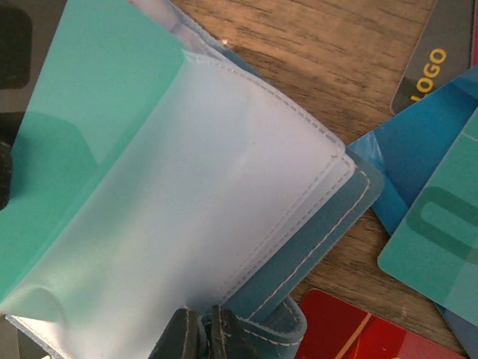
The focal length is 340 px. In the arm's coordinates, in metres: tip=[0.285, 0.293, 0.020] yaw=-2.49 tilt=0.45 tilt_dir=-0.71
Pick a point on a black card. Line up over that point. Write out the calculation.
Black card: at (440, 58)
Where the gripper would land: (203, 330)
Error right in the image ≈ 0.065 m
Error up in the image ≈ 0.075 m
Image right, in the arm's axes = (cos(yaw), sin(yaw)) = (cos(-2.49), sin(-2.49)) = (-0.795, -0.606)
Image up, in the arm's axes = (-sin(yaw), cos(yaw)) = (0.606, -0.795)
Move = error right · image right + error up · image up = 0.065 · (-0.795, -0.606) + 0.075 · (0.606, -0.795) = (-0.006, -0.099) m
Goal = tip + move = (0.285, 0.293) + (-0.006, -0.099) = (0.279, 0.194) m
Distance to move = √((-0.006)² + (-0.099)²) = 0.099 m
Already lined up (within 0.02 m)? 0.099 ≥ 0.02, so no
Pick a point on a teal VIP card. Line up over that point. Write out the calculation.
Teal VIP card: at (430, 253)
Where the gripper would land: (203, 330)
Error right in the image ≈ 0.063 m
Error up in the image ≈ 0.023 m
Image right, in the arm's axes = (cos(yaw), sin(yaw)) = (cos(-2.49), sin(-2.49)) = (-0.795, -0.606)
Image up, in the arm's axes = (-sin(yaw), cos(yaw)) = (0.606, -0.795)
Move = error right · image right + error up · image up = 0.063 · (-0.795, -0.606) + 0.023 · (0.606, -0.795) = (-0.036, -0.056) m
Goal = tip + move = (0.285, 0.293) + (-0.036, -0.056) = (0.249, 0.237) m
Distance to move = √((-0.036)² + (-0.056)²) = 0.067 m
Already lined up (within 0.02 m)? 0.067 ≥ 0.02, so no
